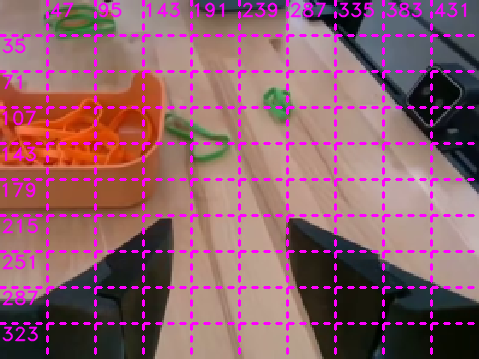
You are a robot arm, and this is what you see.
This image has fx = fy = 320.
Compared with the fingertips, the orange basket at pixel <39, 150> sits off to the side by 0.132 m to the left.
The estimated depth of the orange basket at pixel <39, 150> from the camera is 0.241 m.
